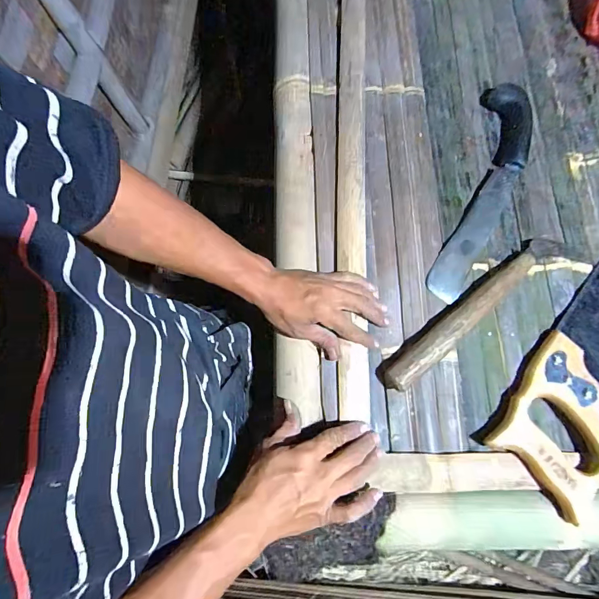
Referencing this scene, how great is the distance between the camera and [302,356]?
486 mm

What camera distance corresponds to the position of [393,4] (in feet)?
2.062

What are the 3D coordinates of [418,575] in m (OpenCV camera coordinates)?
(0.366, 0.847, 1.141)

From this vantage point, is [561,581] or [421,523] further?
[561,581]

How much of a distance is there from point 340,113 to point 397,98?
0.319 ft

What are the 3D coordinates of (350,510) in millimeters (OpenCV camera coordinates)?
(52, 216, 382)

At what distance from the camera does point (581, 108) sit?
1.909 ft

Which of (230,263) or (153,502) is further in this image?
(230,263)

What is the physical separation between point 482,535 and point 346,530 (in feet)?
0.511

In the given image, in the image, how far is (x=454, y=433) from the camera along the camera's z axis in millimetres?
461

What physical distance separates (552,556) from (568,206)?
1246mm

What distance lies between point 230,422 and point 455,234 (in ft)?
1.285

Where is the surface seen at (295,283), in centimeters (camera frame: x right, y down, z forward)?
(-0.5, -2.0, 45.0)

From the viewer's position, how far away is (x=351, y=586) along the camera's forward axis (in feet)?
3.477

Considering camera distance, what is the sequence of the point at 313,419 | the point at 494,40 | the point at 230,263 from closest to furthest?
the point at 230,263 < the point at 313,419 < the point at 494,40

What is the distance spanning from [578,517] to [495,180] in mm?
429

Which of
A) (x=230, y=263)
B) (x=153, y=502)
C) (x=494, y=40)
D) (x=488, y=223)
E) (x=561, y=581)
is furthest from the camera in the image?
(x=561, y=581)

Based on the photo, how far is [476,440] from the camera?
1.500ft

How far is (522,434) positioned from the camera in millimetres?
431

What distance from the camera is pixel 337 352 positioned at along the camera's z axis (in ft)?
1.540

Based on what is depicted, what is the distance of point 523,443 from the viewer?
0.427m

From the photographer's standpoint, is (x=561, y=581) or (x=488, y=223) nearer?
(x=488, y=223)

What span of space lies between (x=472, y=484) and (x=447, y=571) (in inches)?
37.86
